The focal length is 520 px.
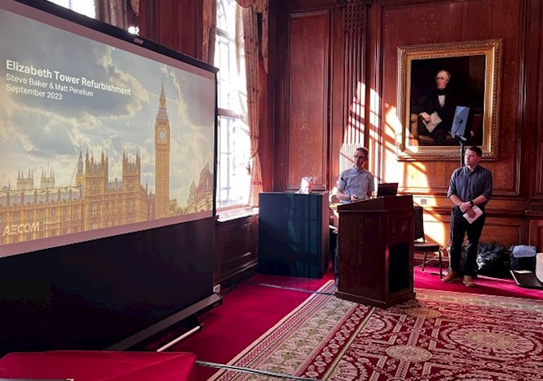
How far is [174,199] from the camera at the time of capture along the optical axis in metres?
4.00

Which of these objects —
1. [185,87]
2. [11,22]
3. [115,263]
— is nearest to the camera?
[11,22]

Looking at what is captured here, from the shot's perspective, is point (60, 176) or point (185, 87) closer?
point (60, 176)

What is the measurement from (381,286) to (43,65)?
3.29m

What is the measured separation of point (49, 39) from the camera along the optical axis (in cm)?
278

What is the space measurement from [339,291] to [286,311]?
667 mm

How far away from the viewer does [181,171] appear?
408 cm

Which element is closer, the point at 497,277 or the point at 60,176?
the point at 60,176

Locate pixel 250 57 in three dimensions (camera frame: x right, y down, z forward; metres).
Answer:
(-0.26, -1.65, 6.43)

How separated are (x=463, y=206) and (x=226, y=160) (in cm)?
277

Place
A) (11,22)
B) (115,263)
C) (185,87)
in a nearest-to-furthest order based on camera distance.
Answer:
(11,22) < (115,263) < (185,87)

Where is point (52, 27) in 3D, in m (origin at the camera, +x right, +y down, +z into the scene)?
(-1.19, -0.88, 2.81)

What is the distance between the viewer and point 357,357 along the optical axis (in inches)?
138

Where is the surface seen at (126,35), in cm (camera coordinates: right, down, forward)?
(-95, -102, 339)

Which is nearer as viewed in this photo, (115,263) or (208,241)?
(115,263)

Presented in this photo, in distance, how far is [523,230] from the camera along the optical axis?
21.0 ft

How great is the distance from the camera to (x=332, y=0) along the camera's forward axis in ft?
23.5

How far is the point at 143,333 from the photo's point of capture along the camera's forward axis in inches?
138

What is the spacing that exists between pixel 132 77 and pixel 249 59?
311cm

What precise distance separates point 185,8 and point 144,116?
180 centimetres

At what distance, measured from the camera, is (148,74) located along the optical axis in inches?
144

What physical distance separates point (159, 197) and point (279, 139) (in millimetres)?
3877

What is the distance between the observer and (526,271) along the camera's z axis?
6070 mm
